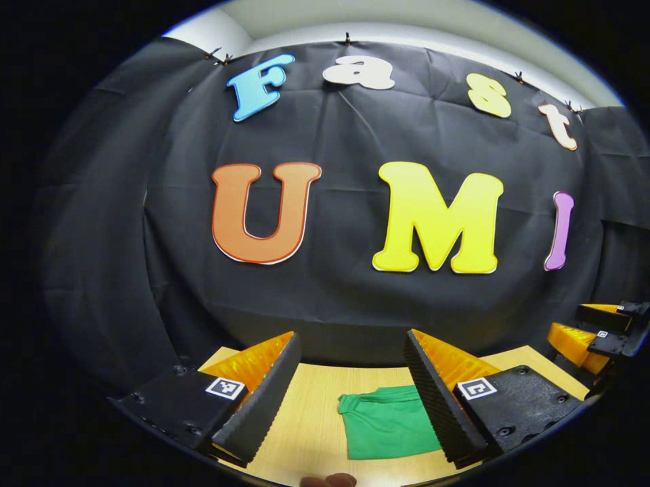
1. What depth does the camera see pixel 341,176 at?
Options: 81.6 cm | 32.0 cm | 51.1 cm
51.1 cm
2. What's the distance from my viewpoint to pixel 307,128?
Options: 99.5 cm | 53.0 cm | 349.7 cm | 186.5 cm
53.0 cm
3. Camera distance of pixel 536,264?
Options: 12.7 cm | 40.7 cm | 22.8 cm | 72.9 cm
40.7 cm
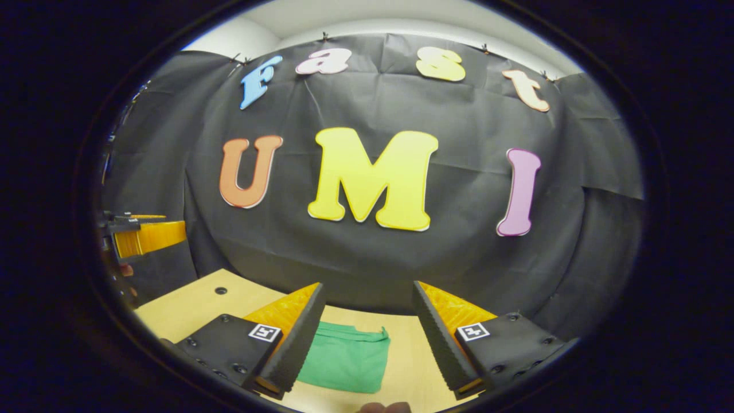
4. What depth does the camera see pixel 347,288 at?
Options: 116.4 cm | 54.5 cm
54.5 cm
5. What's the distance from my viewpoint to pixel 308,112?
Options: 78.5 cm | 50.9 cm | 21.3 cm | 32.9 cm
50.9 cm
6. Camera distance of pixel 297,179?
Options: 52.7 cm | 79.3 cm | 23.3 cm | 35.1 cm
52.7 cm
